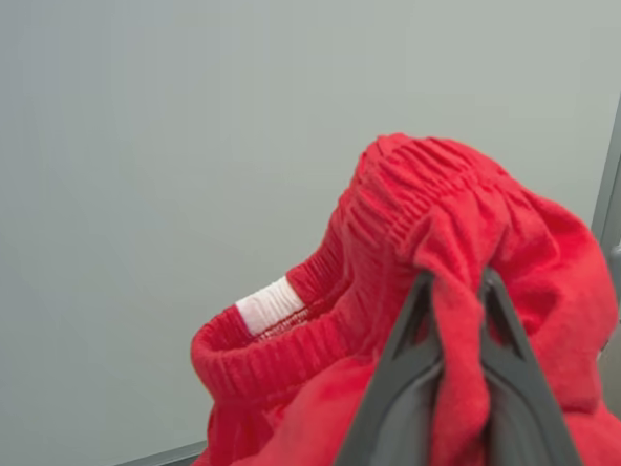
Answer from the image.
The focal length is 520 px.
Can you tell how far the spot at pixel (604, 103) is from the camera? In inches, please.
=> 24.5 inches
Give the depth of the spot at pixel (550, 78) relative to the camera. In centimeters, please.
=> 58.5 centimeters
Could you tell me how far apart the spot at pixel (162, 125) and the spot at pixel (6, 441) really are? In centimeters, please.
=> 37.5 centimeters
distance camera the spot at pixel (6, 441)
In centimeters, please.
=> 60.2 centimeters
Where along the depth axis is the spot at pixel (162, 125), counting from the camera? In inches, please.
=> 19.9 inches
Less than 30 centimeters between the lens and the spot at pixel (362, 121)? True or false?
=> false
